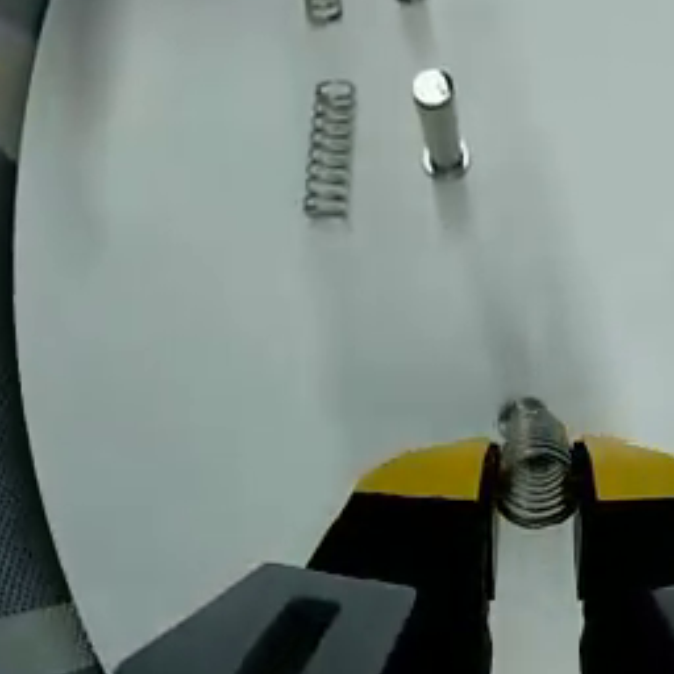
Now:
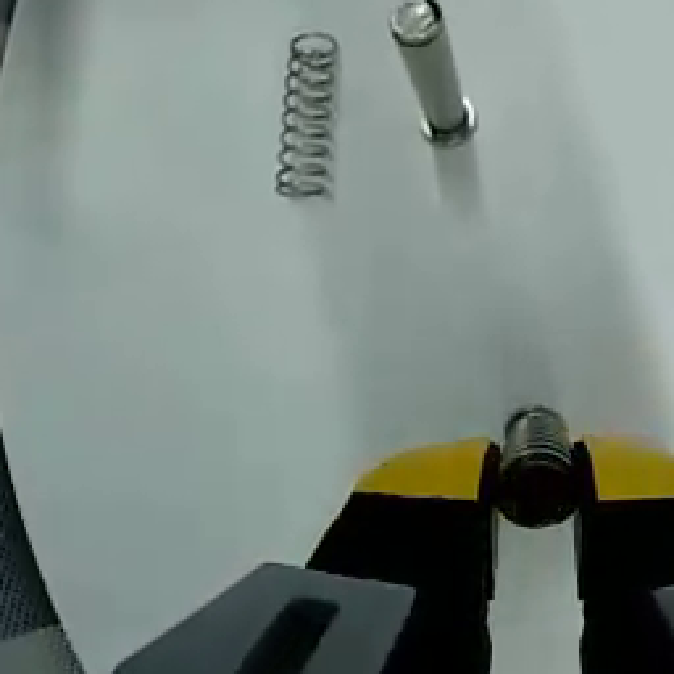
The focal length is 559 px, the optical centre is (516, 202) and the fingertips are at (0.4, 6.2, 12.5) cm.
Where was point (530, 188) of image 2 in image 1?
[521, 220]
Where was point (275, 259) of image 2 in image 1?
[290, 275]
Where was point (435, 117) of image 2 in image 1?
[438, 155]
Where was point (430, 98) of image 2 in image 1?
[434, 140]
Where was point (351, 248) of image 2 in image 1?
[361, 267]
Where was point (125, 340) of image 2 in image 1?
[153, 337]
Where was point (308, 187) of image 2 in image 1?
[330, 210]
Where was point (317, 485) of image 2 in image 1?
[317, 486]
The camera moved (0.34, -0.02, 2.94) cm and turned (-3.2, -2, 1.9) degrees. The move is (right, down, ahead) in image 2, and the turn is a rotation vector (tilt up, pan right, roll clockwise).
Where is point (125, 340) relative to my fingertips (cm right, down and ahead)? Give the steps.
Match in image 1: (153, 337)
Lens distortion: too large to triangulate
Estimated depth ~ 14.9 cm
Right of the camera ~ -13.1 cm
Down from the camera ~ 4.6 cm
From the fingertips = (right, down, depth) - fingertips = (-13.1, 4.6, 14.9) - (0.4, 6.2, 12.5) = (-13.5, -1.6, 2.4) cm
If I closed now, would that point be between the fingertips? no
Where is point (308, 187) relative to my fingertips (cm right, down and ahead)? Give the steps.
Match in image 1: (330, 210)
Lens distortion: small
Without the rotation = (330, 210) rotated by (3.2, 2, -1.9) degrees = (351, 185)
Shift in x = 351 - 308 = 43 px
Pixels from centre = 351 - 516 = -165 px
Depth = (focal length * move right - pixels from centre * move ahead) / shift = (559 * 0.34 - (-165) * 2.94) / 43 = (190.06 - (-485.1)) / 43 = 675.16 / 43 = 15.7 cm
Right of the camera ~ -6.1 cm
Down from the camera ~ -0.4 cm
From the fingertips = (right, down, depth) - fingertips = (-6.1, -0.4, 15.7) - (0.4, 6.2, 12.5) = (-6.5, -6.6, 3.2) cm
If I closed now, would that point be between the fingertips? no
